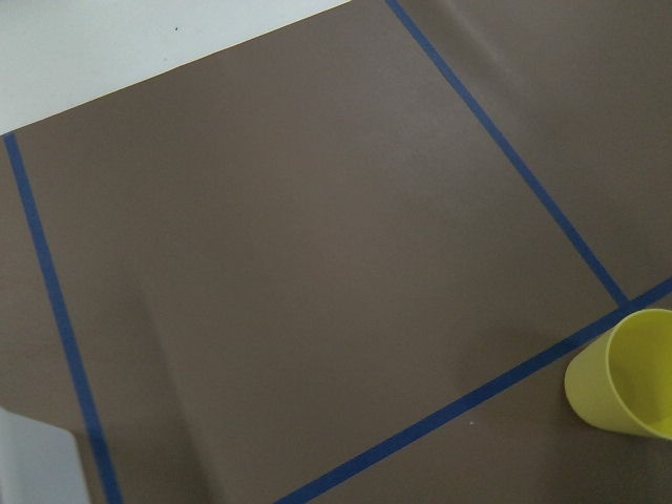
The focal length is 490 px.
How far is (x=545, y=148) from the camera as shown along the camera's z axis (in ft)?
1.45

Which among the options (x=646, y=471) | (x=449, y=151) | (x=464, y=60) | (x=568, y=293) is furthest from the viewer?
(x=464, y=60)

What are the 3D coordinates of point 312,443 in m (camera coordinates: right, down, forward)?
(-0.017, 0.134, 0.347)

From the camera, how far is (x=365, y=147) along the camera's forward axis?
1.456 ft

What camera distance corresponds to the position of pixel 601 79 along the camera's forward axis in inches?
18.51

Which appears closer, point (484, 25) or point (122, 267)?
point (122, 267)

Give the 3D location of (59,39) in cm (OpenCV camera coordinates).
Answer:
(-32.3, -25.1, 56.6)

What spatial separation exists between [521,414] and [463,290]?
100 millimetres

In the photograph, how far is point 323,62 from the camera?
48.3 cm

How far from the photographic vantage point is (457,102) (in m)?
0.46

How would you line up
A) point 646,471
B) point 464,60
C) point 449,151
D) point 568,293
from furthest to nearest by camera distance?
1. point 464,60
2. point 449,151
3. point 568,293
4. point 646,471

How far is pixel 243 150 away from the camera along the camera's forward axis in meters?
0.44

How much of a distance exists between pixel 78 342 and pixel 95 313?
0.03 m

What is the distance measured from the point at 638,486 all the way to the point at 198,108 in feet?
1.54

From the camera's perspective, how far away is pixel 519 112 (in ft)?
1.49

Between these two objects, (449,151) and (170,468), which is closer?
(170,468)

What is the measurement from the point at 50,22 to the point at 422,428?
2.008 feet

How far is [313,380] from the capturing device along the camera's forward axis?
36.4 cm

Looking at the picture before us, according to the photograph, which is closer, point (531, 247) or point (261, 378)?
point (261, 378)

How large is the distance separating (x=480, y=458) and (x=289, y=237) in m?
0.22

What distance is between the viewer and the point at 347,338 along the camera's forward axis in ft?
1.23

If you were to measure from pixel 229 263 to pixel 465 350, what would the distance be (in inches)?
7.86

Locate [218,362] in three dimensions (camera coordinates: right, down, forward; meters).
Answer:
(-0.089, 0.082, 0.370)
